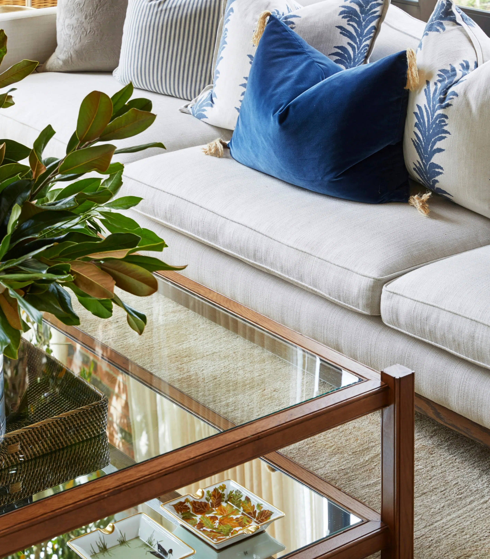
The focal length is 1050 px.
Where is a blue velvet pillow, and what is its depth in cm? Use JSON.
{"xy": [324, 119], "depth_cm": 273.4}
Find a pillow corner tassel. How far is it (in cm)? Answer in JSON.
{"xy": [412, 71], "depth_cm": 269.6}
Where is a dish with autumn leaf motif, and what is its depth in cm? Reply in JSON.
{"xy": [223, 513], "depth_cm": 205.3}
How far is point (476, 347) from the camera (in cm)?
226.3
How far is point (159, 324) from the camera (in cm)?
226.3
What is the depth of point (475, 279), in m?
2.35
